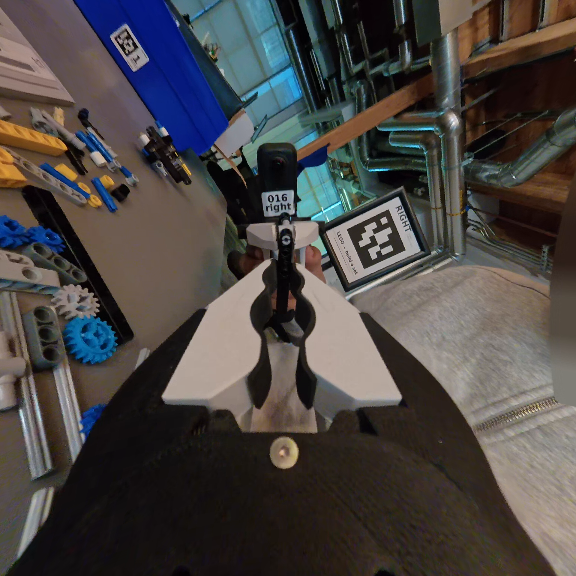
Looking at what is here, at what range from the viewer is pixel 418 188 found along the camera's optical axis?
11.168ft

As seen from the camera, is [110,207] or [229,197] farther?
[229,197]

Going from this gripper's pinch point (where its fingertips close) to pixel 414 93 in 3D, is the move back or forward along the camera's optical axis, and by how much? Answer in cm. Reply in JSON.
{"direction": "forward", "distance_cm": 239.9}

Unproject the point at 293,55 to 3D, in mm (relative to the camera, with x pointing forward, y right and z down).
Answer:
(4693, 102, -4524)

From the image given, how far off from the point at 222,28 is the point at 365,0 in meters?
3.393

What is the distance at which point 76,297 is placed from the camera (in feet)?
0.350

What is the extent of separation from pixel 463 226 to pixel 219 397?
3.316 meters

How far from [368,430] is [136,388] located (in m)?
0.063

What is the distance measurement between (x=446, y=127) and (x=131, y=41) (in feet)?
8.785

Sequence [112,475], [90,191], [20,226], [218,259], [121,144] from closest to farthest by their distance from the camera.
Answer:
[112,475], [20,226], [90,191], [121,144], [218,259]

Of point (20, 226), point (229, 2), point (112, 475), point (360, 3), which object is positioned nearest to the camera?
point (112, 475)

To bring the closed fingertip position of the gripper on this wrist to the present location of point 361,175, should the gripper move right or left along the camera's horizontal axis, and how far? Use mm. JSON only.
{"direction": "right", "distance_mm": 1290}

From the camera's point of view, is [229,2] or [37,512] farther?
[229,2]

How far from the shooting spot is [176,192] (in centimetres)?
31.7

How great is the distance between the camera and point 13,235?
0.316 feet

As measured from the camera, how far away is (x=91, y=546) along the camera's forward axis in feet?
0.127

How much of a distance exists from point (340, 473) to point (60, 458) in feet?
0.315

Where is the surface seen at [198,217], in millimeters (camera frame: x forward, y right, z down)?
(349, -129, -102)

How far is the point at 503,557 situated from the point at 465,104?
371.0 cm

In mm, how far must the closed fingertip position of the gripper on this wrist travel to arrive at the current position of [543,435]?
228

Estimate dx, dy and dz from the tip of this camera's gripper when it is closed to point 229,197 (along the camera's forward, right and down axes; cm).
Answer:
(215.3, -56.2, -84.6)

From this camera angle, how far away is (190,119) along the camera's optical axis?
39.6 cm

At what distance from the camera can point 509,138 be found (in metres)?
2.553

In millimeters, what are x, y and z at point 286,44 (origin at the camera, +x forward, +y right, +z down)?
(4703, -20, -4744)

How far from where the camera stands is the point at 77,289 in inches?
4.38

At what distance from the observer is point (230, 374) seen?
7.0cm

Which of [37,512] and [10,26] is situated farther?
[10,26]
